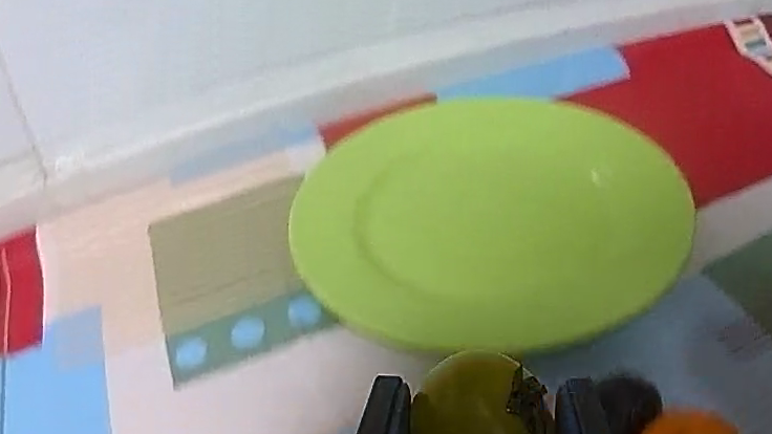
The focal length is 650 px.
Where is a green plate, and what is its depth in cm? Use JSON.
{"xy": [469, 223], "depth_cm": 35.0}
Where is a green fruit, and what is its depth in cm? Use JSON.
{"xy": [480, 421], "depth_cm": 11.0}
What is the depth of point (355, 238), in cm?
33.4
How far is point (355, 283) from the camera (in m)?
0.301
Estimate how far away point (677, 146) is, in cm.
41.0
